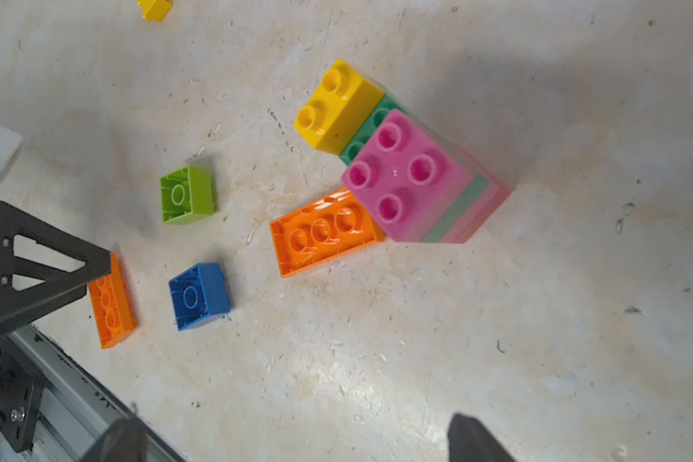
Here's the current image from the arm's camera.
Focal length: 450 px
Operator: In order to align with the orange brick at column 331, row 227, should the arm translate left or right?
A: right
B: left
Robot: A
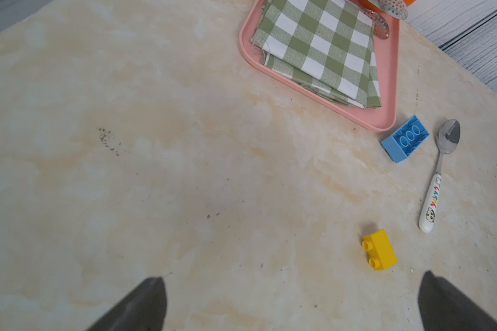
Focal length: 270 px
Operator: In order to align with the small yellow lego brick, should the arm translate left or right?
A: right
B: left
Robot: A
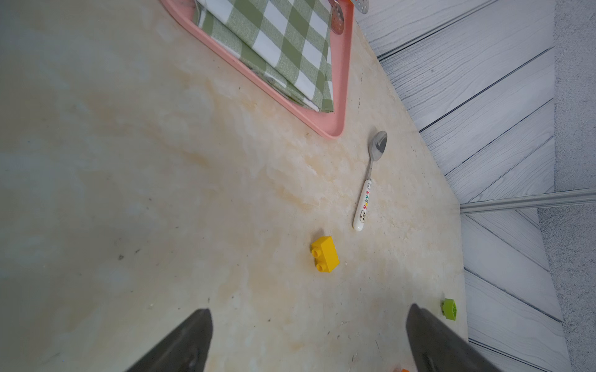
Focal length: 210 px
Operator: In order to align with the pink tray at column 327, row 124, should the arm translate left or right?
A: right
B: left
Robot: A
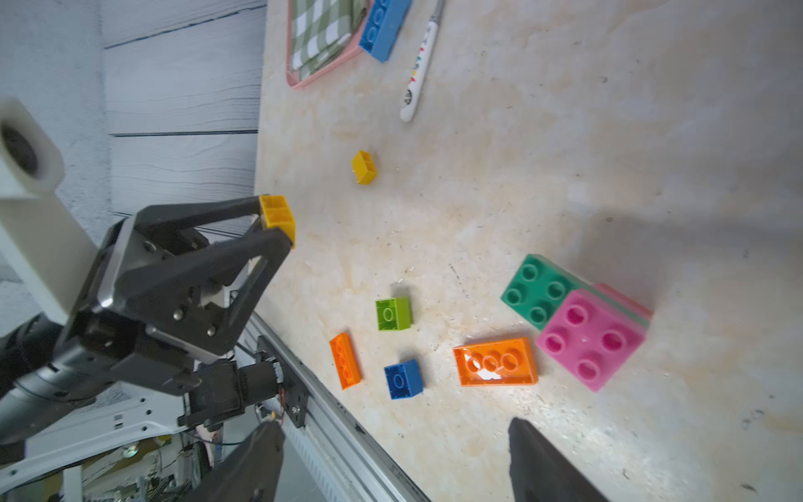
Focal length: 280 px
Operator: In order to align with the pink top brick at column 589, row 337, should the arm translate left or right?
A: right
B: left
Robot: A
